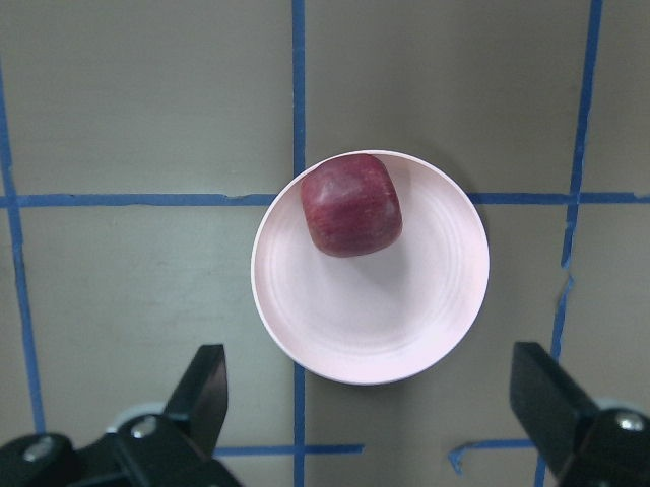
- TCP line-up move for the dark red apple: Left: 0.5 centimeters; up: 3.3 centimeters
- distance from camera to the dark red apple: 32.7 centimeters
